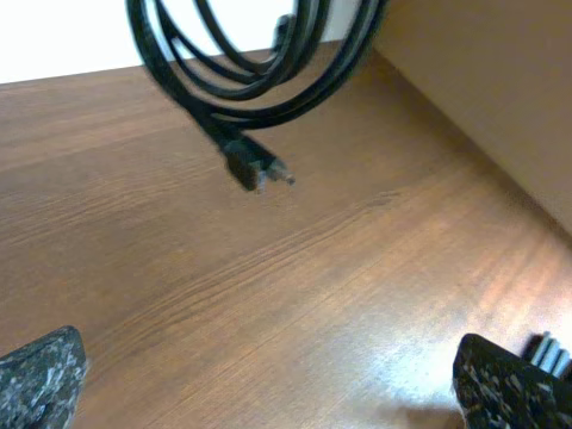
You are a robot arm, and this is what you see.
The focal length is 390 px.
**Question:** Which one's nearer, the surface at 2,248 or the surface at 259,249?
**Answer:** The surface at 2,248.

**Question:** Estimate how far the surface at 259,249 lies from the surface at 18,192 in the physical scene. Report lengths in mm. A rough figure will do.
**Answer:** Around 299 mm.

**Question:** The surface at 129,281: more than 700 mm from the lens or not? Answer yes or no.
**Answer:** No.

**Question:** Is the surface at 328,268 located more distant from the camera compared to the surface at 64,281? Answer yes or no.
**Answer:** Yes.

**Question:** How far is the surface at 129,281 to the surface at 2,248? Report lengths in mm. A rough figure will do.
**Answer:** Around 134 mm.

